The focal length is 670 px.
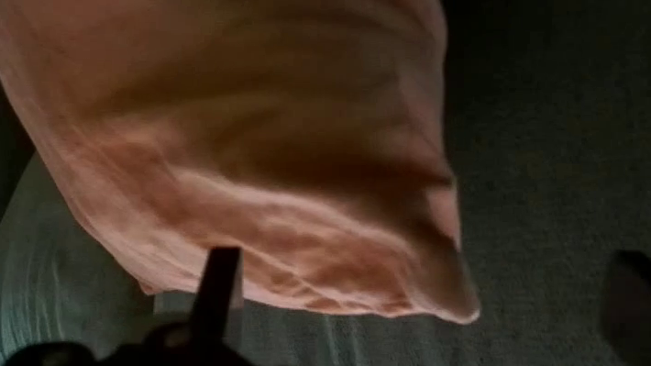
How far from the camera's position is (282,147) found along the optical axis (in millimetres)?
198

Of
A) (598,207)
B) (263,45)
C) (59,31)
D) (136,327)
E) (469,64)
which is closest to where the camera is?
(263,45)

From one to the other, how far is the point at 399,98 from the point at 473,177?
0.125 metres

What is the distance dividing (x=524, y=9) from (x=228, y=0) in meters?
0.180

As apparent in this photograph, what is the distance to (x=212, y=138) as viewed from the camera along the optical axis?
8.13 inches

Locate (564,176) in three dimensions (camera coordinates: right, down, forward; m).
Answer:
(0.100, -0.003, 0.289)

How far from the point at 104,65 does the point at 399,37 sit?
0.097 meters

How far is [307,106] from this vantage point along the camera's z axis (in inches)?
7.75

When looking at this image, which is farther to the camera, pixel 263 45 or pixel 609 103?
pixel 609 103

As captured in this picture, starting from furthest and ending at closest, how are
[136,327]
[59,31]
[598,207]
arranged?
[136,327], [598,207], [59,31]

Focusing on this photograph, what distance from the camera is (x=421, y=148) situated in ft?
0.685

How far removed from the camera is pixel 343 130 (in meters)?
0.198

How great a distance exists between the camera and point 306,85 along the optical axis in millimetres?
197

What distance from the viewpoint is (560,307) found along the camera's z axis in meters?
0.280

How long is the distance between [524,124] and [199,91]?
16.4cm

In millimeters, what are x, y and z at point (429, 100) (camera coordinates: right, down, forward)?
(34, -27, 223)

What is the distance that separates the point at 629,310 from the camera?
0.492ft

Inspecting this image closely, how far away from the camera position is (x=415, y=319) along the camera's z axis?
34.6cm

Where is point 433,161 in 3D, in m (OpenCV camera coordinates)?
(0.033, -0.006, 0.210)

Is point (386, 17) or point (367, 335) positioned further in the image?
point (367, 335)

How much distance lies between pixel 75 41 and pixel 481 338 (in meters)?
0.215

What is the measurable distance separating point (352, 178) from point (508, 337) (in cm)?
14.3

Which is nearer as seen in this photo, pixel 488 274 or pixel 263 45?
pixel 263 45
